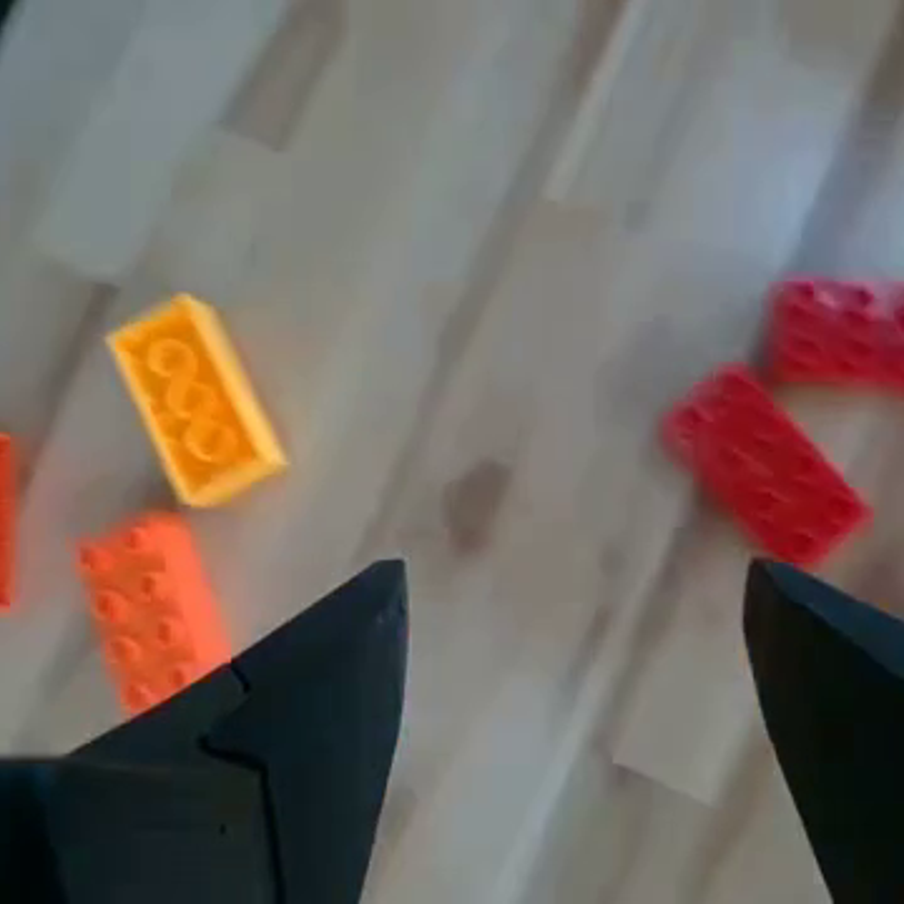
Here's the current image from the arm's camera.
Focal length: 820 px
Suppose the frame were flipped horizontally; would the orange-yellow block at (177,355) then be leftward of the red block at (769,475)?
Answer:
no
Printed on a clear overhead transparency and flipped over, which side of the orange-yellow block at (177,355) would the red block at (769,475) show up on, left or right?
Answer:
left
